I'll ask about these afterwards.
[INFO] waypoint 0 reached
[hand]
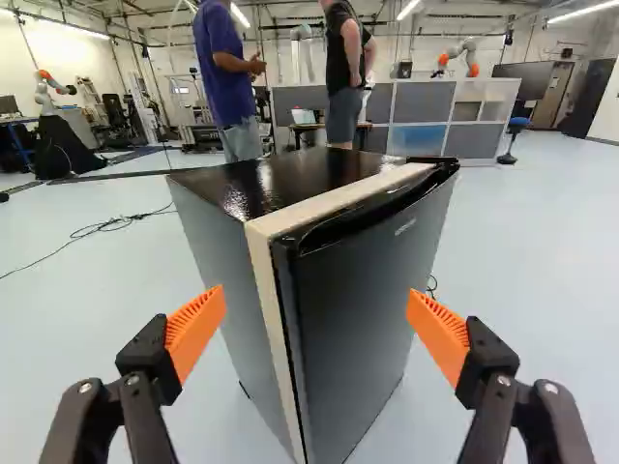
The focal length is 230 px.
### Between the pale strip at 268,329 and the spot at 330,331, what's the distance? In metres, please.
0.09

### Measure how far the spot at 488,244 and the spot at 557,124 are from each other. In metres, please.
7.69

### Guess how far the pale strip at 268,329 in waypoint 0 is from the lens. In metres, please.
0.35

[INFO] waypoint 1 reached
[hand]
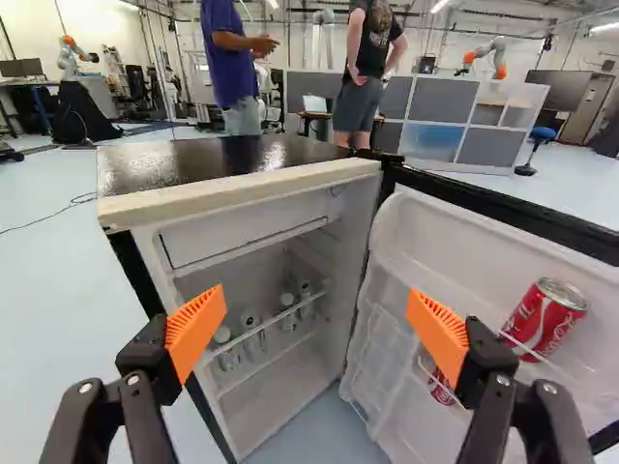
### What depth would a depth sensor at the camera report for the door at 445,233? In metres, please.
0.39

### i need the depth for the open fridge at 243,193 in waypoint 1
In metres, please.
0.30

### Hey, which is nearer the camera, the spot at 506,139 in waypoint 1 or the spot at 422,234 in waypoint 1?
spot at 422,234 in waypoint 1

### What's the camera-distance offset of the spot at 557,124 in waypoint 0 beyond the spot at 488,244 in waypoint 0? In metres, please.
4.47

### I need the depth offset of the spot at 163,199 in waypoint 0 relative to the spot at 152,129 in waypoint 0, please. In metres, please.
-3.47

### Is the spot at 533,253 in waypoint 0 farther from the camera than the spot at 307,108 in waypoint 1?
no

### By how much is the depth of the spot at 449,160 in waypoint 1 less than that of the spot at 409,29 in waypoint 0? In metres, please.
2.96

